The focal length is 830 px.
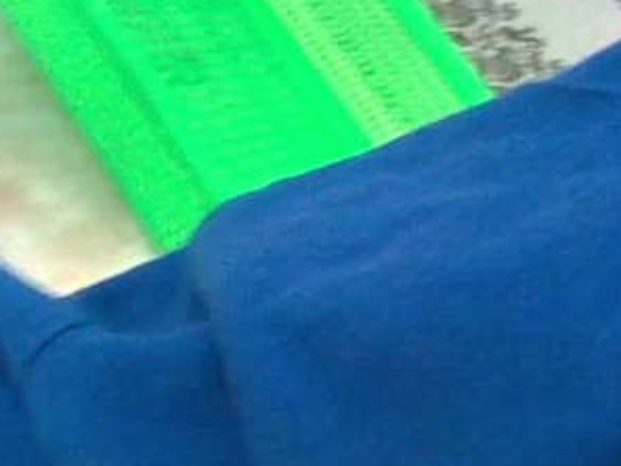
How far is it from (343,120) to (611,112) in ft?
1.52

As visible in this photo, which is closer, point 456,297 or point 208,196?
point 456,297

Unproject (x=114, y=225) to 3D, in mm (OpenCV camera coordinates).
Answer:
(-102, -4, 447)

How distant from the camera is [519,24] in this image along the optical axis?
64.2cm

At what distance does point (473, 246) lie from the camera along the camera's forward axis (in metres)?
0.13

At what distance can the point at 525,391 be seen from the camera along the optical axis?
0.382 ft

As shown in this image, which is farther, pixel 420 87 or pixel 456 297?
pixel 420 87

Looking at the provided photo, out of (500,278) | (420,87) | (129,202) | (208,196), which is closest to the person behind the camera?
(500,278)

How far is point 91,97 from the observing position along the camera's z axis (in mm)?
430

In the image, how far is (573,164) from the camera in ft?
0.43

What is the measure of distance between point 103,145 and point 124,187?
0.02 meters

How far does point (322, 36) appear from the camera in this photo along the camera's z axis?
59.8 cm

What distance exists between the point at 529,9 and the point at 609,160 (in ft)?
1.79

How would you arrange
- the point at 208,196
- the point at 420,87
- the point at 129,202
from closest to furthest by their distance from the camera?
1. the point at 208,196
2. the point at 129,202
3. the point at 420,87

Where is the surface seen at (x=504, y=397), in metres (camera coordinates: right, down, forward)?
(0.028, 0.024, 0.118)

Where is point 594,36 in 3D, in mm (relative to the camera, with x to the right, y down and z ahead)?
(215, -148, 607)

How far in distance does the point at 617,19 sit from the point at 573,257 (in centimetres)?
53.6

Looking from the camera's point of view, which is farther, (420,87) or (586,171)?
(420,87)

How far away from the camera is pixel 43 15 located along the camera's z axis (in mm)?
435

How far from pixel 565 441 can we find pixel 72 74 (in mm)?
378

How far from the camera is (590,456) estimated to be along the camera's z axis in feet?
0.36

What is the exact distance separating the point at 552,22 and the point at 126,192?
0.36 m

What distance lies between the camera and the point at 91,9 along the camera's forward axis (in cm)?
38.3
